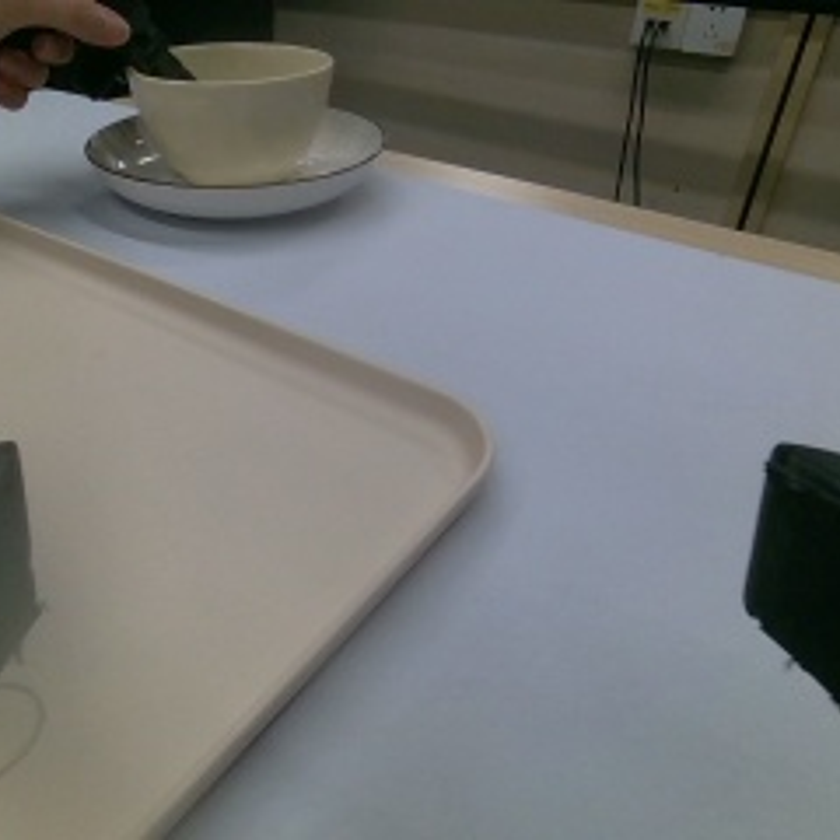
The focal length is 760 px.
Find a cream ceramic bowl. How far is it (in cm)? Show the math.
Position in the image: (232, 124)
Edge pixels: (141, 113), (323, 113)
Size in the image = 323 - 141 = 182 px
Actual size ≈ 10.0 cm
Distance = focal length * actual size / size in the image = 760 * 10.0 / 182 = 41.8 cm
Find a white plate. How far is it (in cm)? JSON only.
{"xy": [145, 183], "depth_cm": 40.0}
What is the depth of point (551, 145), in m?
1.49
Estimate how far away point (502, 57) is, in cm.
147.5
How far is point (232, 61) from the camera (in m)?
0.49
